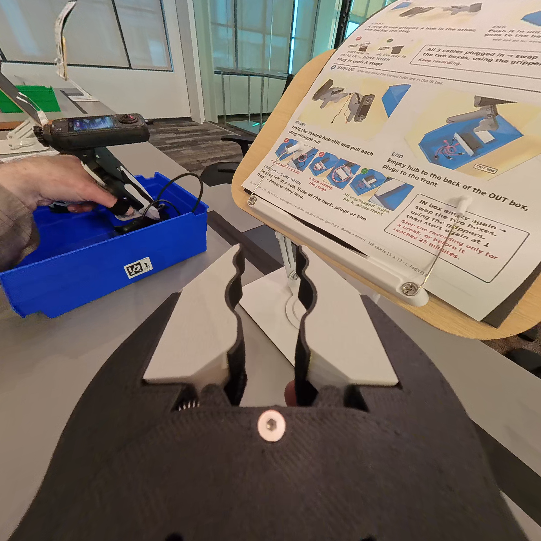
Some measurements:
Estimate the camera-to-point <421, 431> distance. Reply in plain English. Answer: 5.3 centimetres, roughly.
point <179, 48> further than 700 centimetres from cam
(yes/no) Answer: No
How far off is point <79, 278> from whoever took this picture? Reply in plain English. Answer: The camera is 32.6 centimetres from point <79, 278>.
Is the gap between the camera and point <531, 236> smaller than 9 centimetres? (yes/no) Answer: No
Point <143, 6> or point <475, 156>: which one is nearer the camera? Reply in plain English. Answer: Closer: point <475, 156>
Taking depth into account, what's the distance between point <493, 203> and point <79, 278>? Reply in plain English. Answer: That's roughly 48.1 centimetres.
